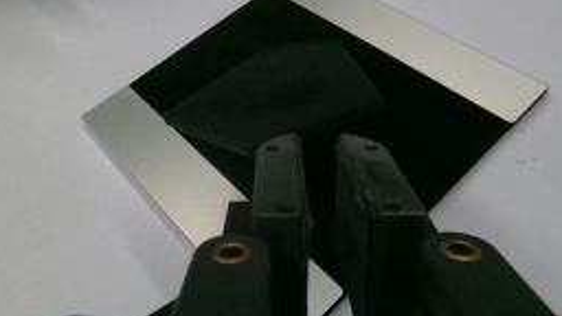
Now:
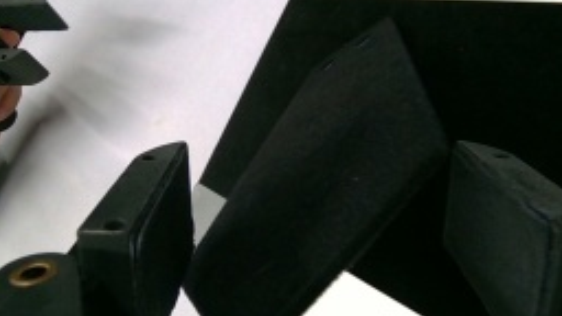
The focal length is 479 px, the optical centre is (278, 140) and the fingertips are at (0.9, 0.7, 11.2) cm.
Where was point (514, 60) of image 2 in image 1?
[404, 105]
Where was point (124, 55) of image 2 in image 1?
out of view
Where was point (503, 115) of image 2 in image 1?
[384, 133]
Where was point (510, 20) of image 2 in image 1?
[411, 81]
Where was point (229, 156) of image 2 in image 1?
[165, 78]
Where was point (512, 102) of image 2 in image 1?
[392, 127]
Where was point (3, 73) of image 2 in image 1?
out of view
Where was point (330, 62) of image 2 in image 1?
[285, 47]
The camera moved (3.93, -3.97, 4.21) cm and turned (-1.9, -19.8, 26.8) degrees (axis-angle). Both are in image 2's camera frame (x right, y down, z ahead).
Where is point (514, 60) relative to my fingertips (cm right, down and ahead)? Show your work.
Same point in image 1: (404, 105)
Lens distortion: small
With the camera's turn undone = (404, 105) rotated by (1.9, 19.8, -26.8) degrees = (561, -22)
Shift in y = -22 - 60 = -82 px
Pixels from centre = -22 - 140 = -162 px
Depth = (focal length × move down - pixels from centre × move ahead) / shift = (479 × (-3.97) - (-162) × 4.21) / (-82) = (-1901.63 - (-682.02)) / (-82) = -1219.61 / (-82) = 14.9 cm
Right of the camera = (x - centre x) × depth / focal length = (514 - 278) × 14.9 / 479 = 7.3 cm
Down from the camera = (y - centre y) × depth / focal length = (60 - 140) × 14.9 / 479 = -2.5 cm
From the fingertips = (right, down, depth) - fingertips = (7.3, -2.5, 14.9) - (0.9, 0.7, 11.2) = (6.4, -3.2, 3.7) cm
Between the fingers? no
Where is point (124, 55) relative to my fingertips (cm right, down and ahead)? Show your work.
Same point in image 1: out of view, so can't triangulate
Estimated depth ≈ 34.2 cm
Right of the camera = (x - centre x) × depth / focal length = (124 - 278) × 34.2 / 479 = -11.0 cm
Down from the camera = (y - centre y) × depth / focal length = (55 - 140) × 34.2 / 479 = -6.1 cm
From the fingertips = (right, down, depth) - fingertips = (-11.0, -6.1, 34.2) - (0.9, 0.7, 11.2) = (-11.9, -6.8, 23.0) cm
Between the fingers? no
